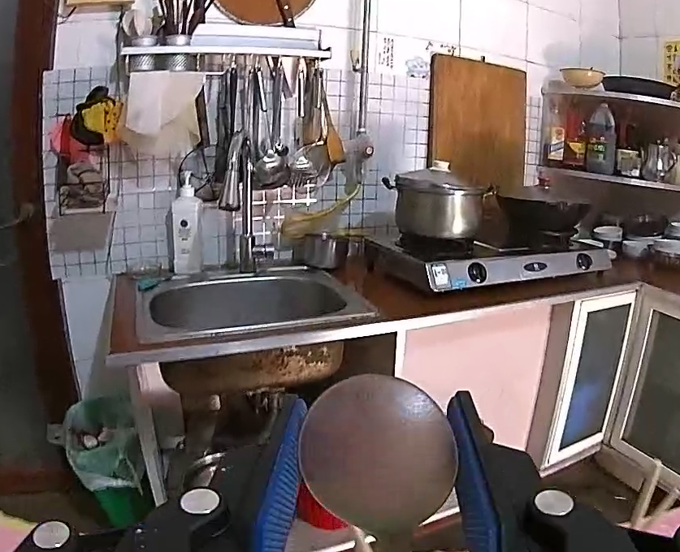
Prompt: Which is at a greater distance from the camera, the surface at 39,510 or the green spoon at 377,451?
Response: The surface at 39,510, by depth.

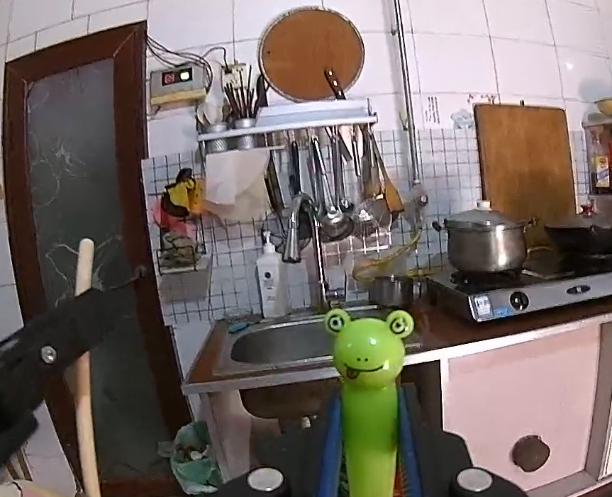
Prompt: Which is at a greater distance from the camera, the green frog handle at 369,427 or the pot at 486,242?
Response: The pot, by depth.

